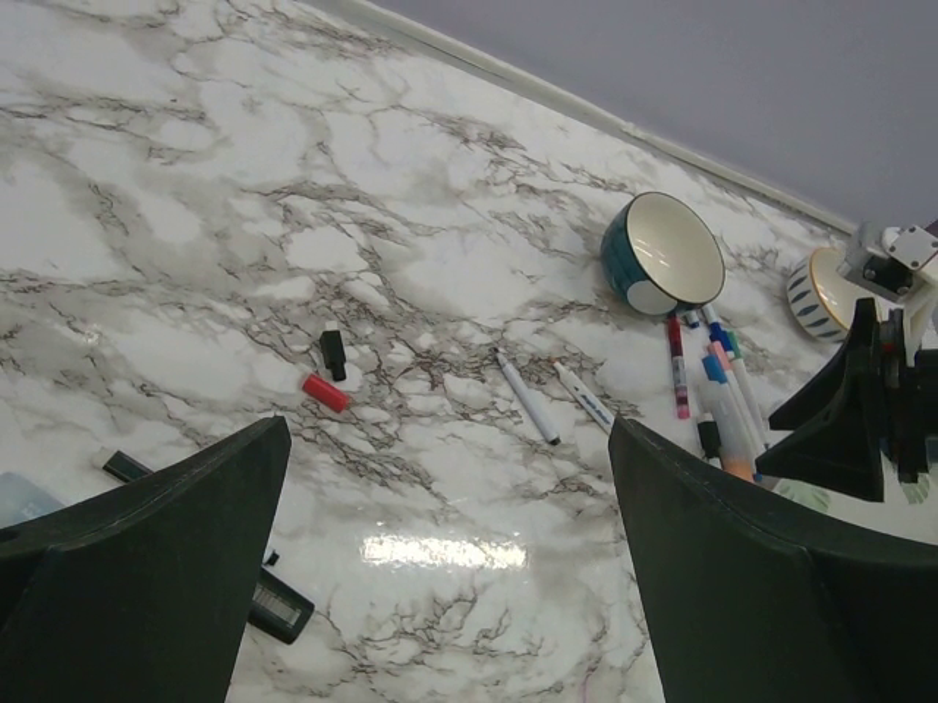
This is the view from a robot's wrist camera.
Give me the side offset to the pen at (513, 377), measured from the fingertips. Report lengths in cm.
3.8 right
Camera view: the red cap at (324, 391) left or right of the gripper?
left
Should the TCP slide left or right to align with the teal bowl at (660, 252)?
right
